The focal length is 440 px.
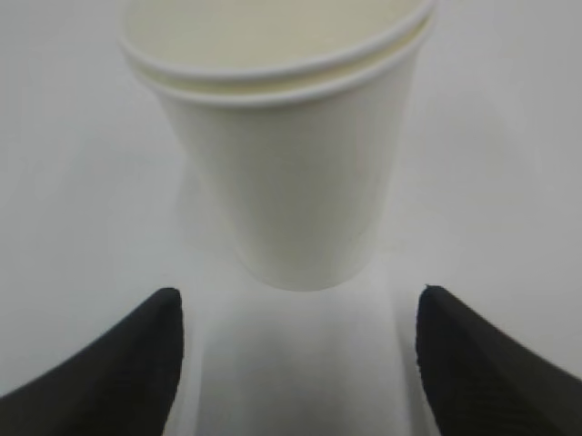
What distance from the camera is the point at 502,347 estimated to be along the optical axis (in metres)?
0.085

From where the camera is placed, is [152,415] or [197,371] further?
[197,371]

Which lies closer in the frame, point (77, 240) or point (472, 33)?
point (77, 240)

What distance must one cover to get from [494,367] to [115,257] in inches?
5.35

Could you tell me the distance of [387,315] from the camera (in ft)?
0.504

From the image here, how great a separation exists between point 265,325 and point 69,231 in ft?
0.291

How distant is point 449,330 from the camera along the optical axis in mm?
96

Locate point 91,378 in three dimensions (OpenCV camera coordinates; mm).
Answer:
(-35, 30, 78)

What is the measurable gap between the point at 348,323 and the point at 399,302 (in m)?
0.021

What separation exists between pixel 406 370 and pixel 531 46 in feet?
0.830

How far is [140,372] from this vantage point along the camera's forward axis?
0.307 ft

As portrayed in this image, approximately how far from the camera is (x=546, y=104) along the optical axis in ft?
0.816

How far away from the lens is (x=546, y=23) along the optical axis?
0.326 meters

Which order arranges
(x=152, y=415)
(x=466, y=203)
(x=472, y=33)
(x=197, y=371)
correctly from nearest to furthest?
(x=152, y=415), (x=197, y=371), (x=466, y=203), (x=472, y=33)

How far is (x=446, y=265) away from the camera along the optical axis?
0.554ft

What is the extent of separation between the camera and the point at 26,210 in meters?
0.184

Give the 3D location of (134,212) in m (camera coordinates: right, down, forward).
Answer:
(-0.066, 0.003, 0.185)
